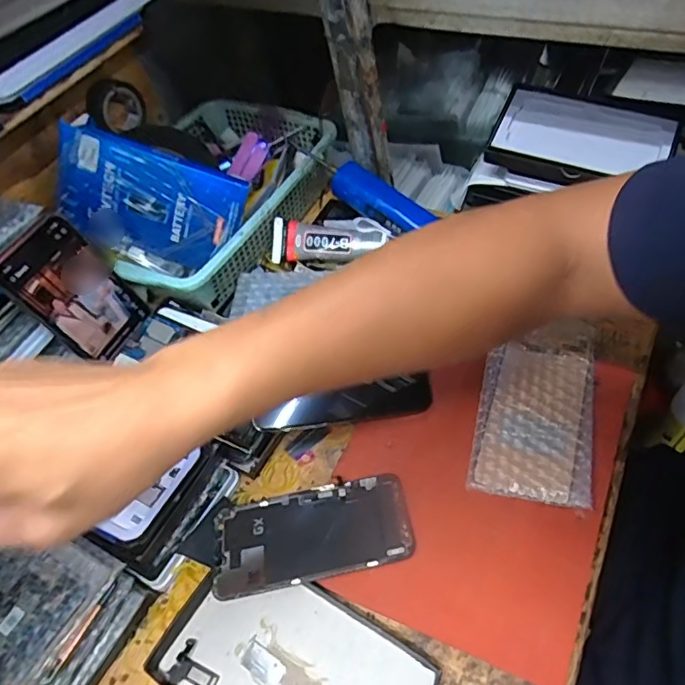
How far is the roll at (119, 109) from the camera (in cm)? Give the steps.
Edges: (85, 105), (145, 105)
Physical size ≈ 6.2 cm
Size in the image = 145 − 85 = 60 px
Focal length ≈ 530 px
Depth = focal length × physical size ÷ size in the image = 530 × 6.2 ÷ 60 = 54.8 cm
